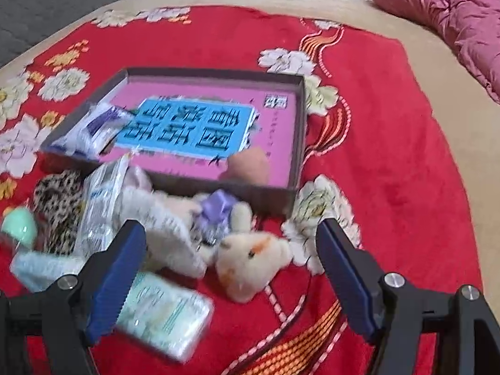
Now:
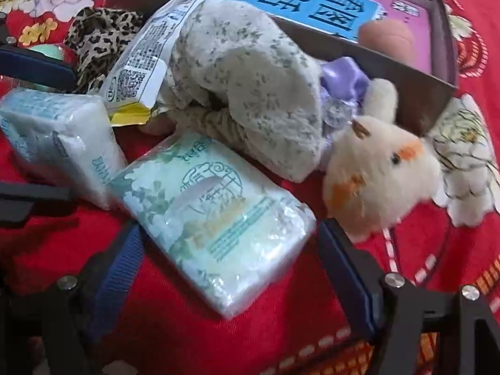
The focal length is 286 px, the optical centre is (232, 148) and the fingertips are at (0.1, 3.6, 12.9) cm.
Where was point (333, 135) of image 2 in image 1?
[215, 247]
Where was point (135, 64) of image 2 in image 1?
[94, 232]
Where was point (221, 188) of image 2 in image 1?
[158, 299]
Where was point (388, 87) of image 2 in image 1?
[242, 209]
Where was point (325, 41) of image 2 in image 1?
[203, 181]
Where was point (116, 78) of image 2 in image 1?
[84, 242]
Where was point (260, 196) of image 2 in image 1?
[179, 299]
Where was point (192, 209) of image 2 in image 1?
[147, 313]
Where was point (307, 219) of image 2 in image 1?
[207, 304]
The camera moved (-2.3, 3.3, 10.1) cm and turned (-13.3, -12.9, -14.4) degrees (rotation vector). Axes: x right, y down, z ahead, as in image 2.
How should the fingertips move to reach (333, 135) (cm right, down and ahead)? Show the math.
In image 1: (215, 247)
Lens distortion: too large to triangulate
Depth ≈ 12.4 cm
Right of the camera ≈ 4.6 cm
Down from the camera ≈ -0.6 cm
From the fingertips = (right, down, depth) − fingertips = (4.6, -0.6, 12.4) − (0.1, 3.6, 12.9) = (4.5, -4.2, -0.5) cm
Between the fingers? no
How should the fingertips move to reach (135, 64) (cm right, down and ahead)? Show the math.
In image 1: (94, 232)
Lens distortion: too large to triangulate
Depth ≈ 12.4 cm
Right of the camera ≈ -4.5 cm
Down from the camera ≈ -3.9 cm
From the fingertips = (right, down, depth) − fingertips = (-4.5, -3.9, 12.4) − (0.1, 3.6, 12.9) = (-4.6, -7.5, -0.5) cm
Between the fingers? no
